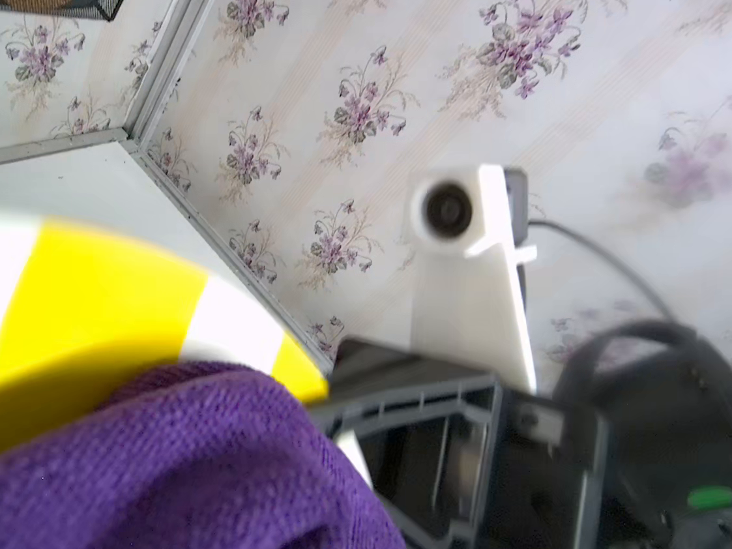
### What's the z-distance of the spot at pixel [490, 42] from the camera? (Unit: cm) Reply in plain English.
The range from the camera to the spot at pixel [490, 42] is 59.0cm.

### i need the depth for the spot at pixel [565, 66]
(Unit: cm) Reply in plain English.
The spot at pixel [565, 66] has a depth from the camera of 58.2cm.

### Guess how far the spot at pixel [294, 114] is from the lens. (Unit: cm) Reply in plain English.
The range from the camera to the spot at pixel [294, 114] is 68.8cm.

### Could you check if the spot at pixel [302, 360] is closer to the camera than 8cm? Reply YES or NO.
NO

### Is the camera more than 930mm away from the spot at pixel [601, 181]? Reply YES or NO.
NO

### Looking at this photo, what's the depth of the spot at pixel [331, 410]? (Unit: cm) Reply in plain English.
The range from the camera to the spot at pixel [331, 410] is 12.1cm.

